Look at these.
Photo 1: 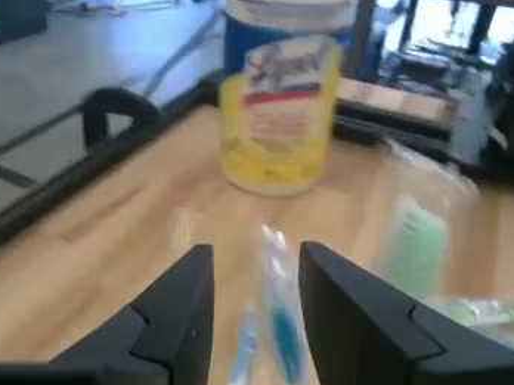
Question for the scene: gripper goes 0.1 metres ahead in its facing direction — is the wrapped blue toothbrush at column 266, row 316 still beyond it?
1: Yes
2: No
1
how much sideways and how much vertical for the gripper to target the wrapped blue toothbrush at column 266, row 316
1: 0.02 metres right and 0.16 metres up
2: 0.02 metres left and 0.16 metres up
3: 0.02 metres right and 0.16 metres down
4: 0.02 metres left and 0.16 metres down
3
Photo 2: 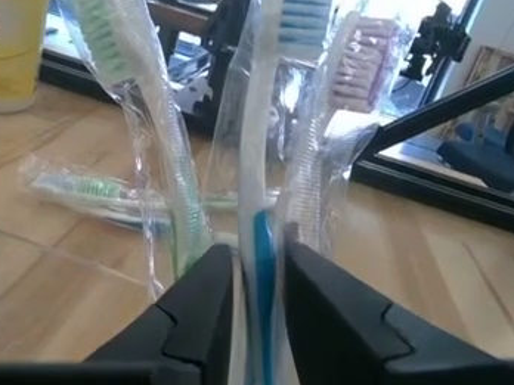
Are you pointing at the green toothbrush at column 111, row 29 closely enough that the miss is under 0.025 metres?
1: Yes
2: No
2
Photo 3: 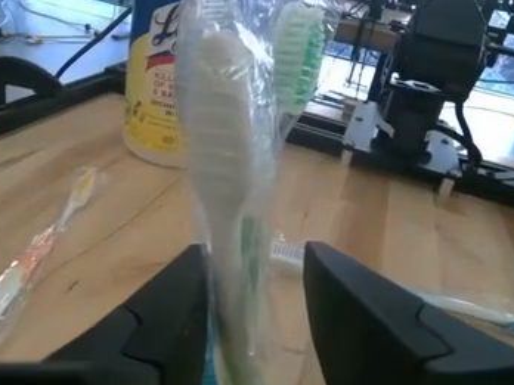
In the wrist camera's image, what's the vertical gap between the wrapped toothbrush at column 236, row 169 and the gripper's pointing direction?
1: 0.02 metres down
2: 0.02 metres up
2
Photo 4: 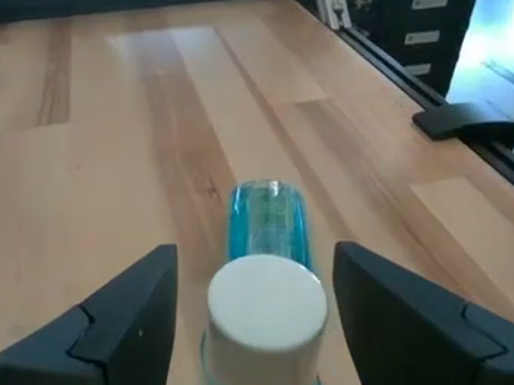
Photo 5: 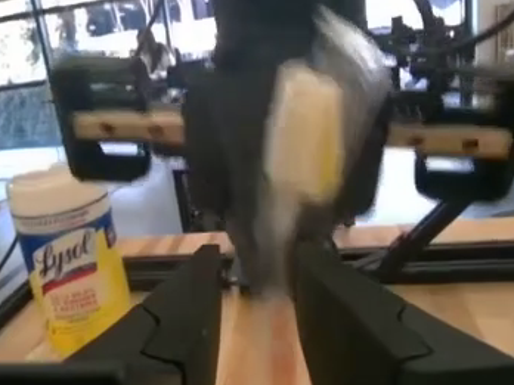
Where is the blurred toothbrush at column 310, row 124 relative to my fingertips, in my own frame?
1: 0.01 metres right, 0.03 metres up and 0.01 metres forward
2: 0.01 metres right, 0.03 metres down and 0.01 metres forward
1
